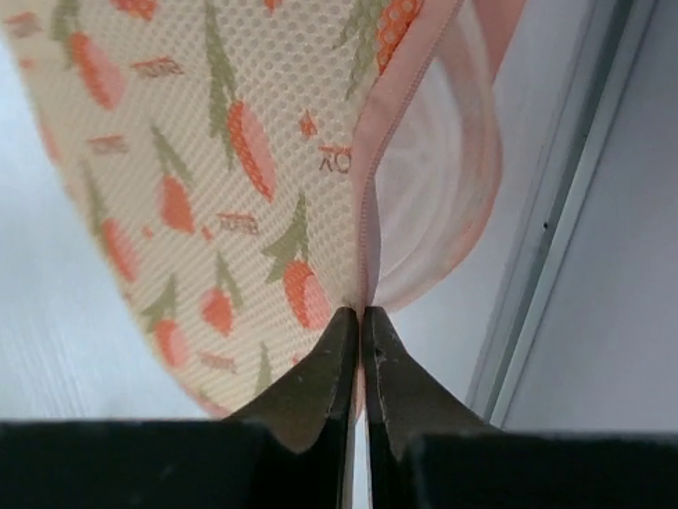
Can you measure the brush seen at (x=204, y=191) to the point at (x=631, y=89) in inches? I don't see any brush in this image.
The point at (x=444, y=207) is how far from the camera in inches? approx. 9.8 inches
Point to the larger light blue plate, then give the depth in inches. This photo doesn't show any larger light blue plate.
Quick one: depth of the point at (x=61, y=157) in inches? approx. 8.7 inches
